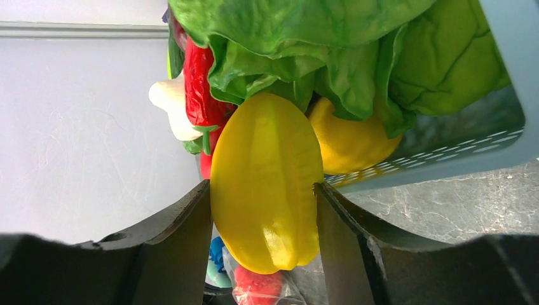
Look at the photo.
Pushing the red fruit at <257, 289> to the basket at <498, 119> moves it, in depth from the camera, closer
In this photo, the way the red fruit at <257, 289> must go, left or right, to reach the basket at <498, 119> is right.
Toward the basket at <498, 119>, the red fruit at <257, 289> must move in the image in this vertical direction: up.
